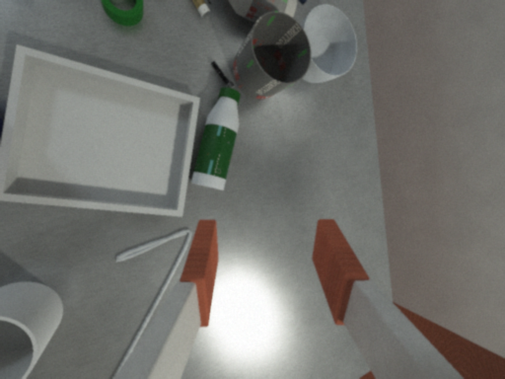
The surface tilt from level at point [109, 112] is 0 deg.
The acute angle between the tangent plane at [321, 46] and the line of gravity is 90 deg.
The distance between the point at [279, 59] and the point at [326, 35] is 12 centimeters.
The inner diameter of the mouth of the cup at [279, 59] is 9 centimeters.
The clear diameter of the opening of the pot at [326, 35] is 10 centimeters.
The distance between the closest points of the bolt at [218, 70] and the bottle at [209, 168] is 1 centimeter.
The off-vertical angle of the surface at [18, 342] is 90 deg.
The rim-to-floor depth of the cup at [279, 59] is 8 centimeters.
